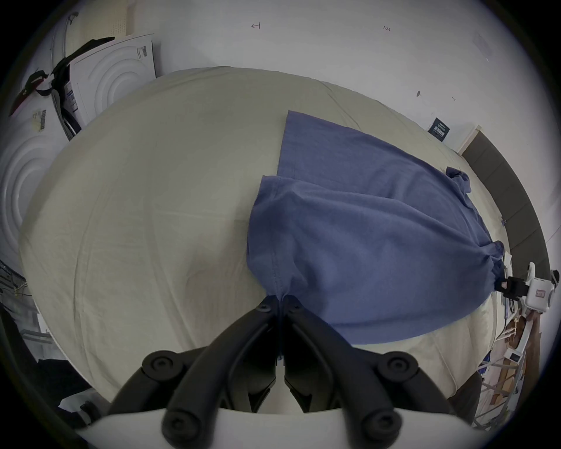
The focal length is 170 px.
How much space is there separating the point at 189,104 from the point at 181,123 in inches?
3.74

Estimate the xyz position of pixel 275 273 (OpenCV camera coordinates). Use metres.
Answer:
(-0.004, 0.037, 0.125)

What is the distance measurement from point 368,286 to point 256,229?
11.8 cm

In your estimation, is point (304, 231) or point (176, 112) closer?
point (304, 231)

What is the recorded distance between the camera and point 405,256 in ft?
0.522

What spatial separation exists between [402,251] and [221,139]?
280 mm

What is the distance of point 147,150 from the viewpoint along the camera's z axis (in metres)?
0.181

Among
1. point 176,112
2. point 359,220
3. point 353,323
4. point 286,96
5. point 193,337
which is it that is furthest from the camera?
point 286,96

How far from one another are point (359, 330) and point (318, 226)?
0.349ft

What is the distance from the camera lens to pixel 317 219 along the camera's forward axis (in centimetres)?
15.3

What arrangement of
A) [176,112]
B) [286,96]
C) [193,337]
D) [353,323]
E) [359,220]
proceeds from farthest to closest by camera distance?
1. [286,96]
2. [176,112]
3. [359,220]
4. [353,323]
5. [193,337]

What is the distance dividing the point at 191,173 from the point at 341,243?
7.12 inches

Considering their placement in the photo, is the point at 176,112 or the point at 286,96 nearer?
the point at 176,112

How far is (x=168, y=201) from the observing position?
0.487 feet

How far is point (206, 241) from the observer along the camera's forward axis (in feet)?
0.450

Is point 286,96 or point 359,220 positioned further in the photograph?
point 286,96

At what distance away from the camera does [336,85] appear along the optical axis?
579mm

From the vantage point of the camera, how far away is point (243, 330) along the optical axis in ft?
0.216

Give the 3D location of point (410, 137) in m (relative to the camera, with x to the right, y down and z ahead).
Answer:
(0.432, -0.292, 0.392)

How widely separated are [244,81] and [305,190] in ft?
1.601

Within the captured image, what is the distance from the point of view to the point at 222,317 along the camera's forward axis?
0.110 m

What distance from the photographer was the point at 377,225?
0.160 meters

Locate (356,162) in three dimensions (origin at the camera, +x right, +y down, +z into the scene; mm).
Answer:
(117, -97, 230)
